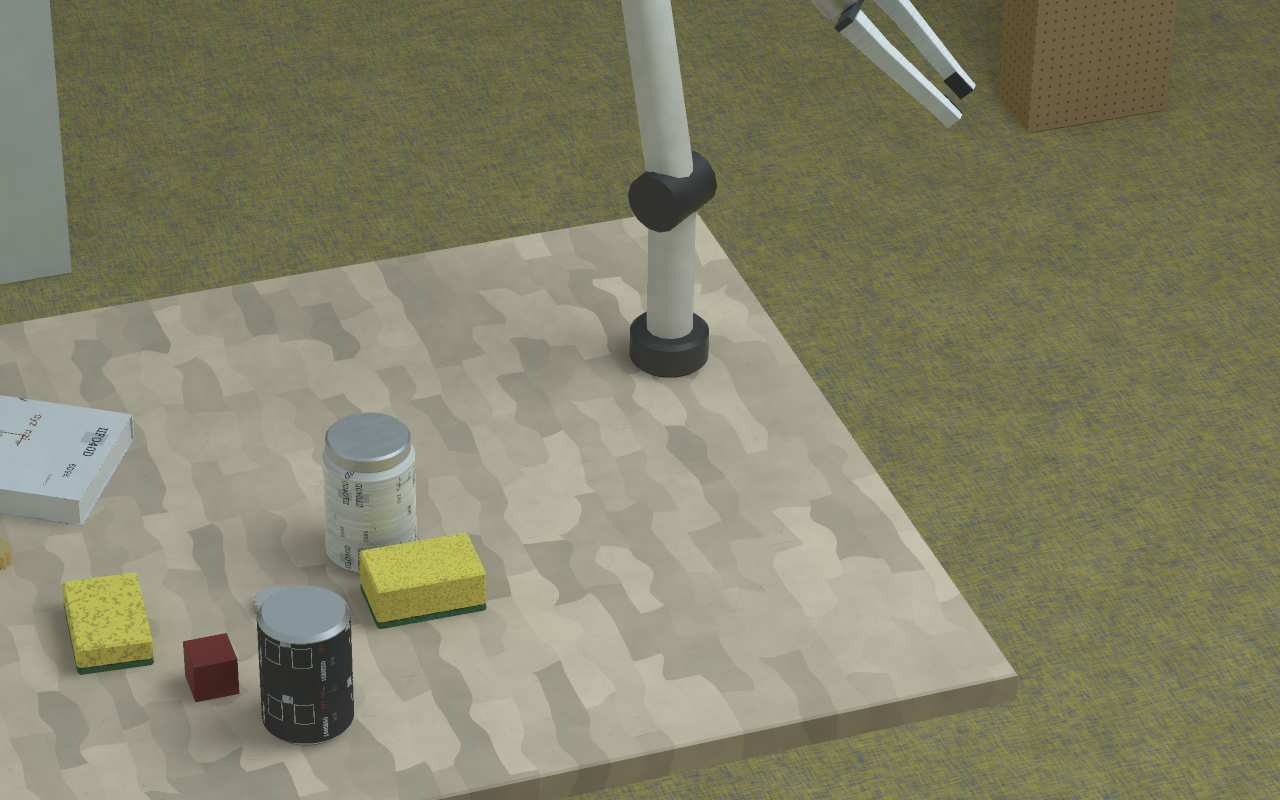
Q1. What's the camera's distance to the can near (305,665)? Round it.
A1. 3.0 meters

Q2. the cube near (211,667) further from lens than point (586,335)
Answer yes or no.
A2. no

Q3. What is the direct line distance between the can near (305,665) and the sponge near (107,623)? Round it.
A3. 0.2 meters

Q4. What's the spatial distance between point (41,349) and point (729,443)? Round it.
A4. 0.6 meters

